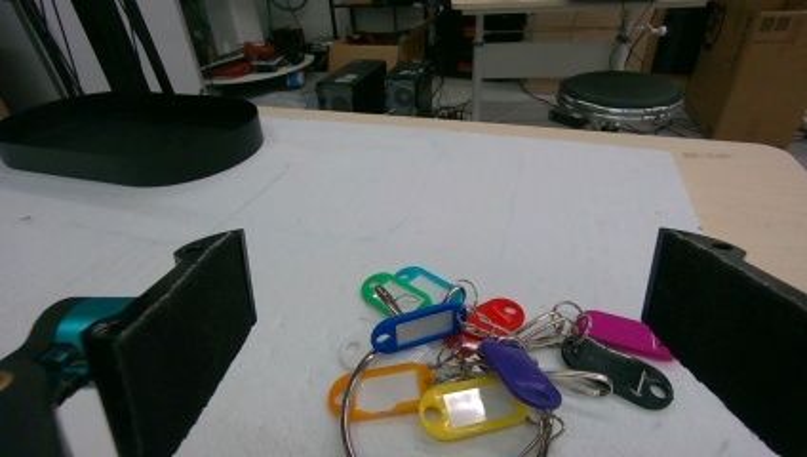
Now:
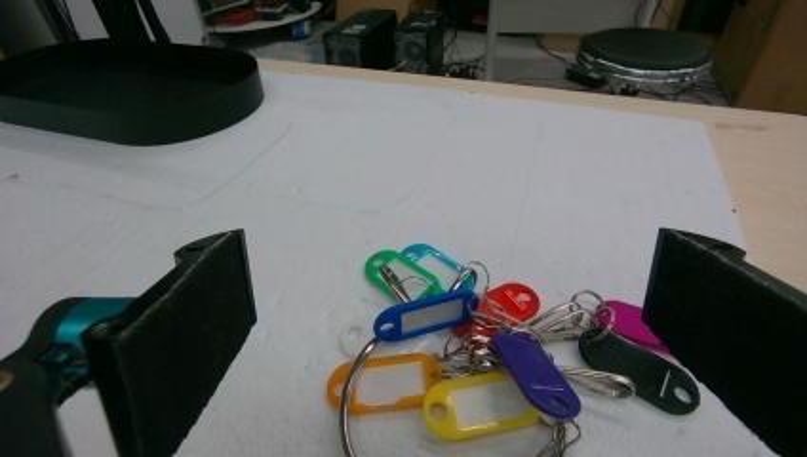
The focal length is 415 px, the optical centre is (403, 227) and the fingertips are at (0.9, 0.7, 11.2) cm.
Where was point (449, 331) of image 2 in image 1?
[441, 343]
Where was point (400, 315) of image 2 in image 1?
[395, 326]
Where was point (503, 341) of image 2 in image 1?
[490, 347]
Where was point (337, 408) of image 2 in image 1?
[338, 415]
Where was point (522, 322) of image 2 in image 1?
[509, 332]
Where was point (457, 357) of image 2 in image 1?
[449, 364]
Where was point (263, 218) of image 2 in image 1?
[265, 248]
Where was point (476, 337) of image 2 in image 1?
[466, 345]
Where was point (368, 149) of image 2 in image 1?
[362, 184]
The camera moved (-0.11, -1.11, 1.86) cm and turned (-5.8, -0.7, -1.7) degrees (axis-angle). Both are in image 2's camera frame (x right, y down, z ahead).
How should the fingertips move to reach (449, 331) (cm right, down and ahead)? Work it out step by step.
Same point in image 1: (441, 343)
Lens distortion: small
Corrected for the turn = (441, 343) rotated by (5.8, 0.7, 1.7) degrees = (442, 300)
Parallax in y = 300 − 331 = -31 px
Pixels from centre = 300 − 227 = 73 px
Depth = (focal length × move down − pixels from centre × move ahead) / parallax = (415 × (-1.11) − 73 × 1.86) / (-31) = (-460.65 − 135.78) / (-31) = -596.43 / (-31) = 19.2 cm
Right of the camera = (x − centre x) × depth / focal length = (449 − 403) × 19.2 / 415 = 2.1 cm
Down from the camera = (y − centre y) × depth / focal length = (331 − 227) × 19.2 / 415 = 4.8 cm
From the fingertips = (right, down, depth) − fingertips = (2.1, 4.8, 19.2) − (0.9, 0.7, 11.2) = (1.2, 4.1, 8.0) cm
If I closed now, would that point be between the fingertips? no
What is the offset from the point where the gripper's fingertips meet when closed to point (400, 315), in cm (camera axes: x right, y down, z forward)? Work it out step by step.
Same point in image 1: (395, 326)
Lens distortion: small
Corrected for the turn = (395, 326) rotated by (5.8, 0.7, 1.7) degrees = (398, 282)
Parallax in y = 282 − 315 = -33 px
Pixels from centre = 282 − 227 = 55 px
Depth = (focal length × move down − pixels from centre × move ahead) / parallax = (415 × (-1.11) − 55 × 1.86) / (-33) = (-460.65 − 102.3) / (-33) = -562.95 / (-33) = 17.1 cm
Right of the camera = (x − centre x) × depth / focal length = (400 − 403) × 17.1 / 415 = -0.1 cm
Down from the camera = (y − centre y) × depth / focal length = (315 − 227) × 17.1 / 415 = 3.6 cm
From the fingertips = (right, down, depth) − fingertips = (-0.1, 3.6, 17.1) − (0.9, 0.7, 11.2) = (-1.0, 2.9, 5.9) cm
If I closed now, would that point be between the fingertips? no
